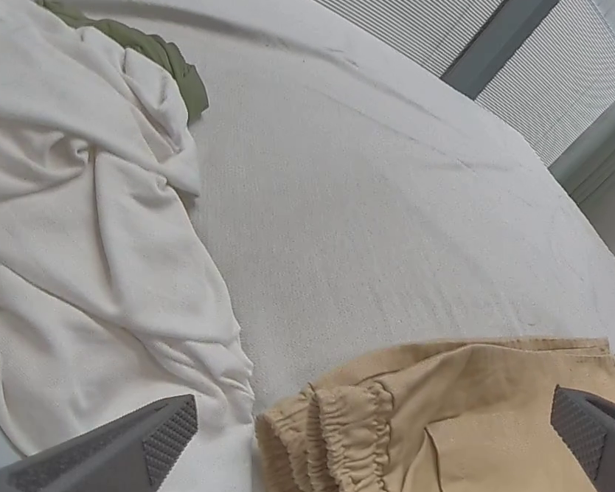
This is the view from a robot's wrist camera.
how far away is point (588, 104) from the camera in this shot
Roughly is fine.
1349 millimetres
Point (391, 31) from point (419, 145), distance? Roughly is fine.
870 millimetres
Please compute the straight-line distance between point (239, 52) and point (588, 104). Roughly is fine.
1680 millimetres
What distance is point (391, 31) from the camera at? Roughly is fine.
1169 millimetres
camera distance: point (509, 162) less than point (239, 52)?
no
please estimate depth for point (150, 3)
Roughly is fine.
365 millimetres
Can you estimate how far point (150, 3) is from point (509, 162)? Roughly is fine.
845 millimetres
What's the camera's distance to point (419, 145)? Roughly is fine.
539 millimetres
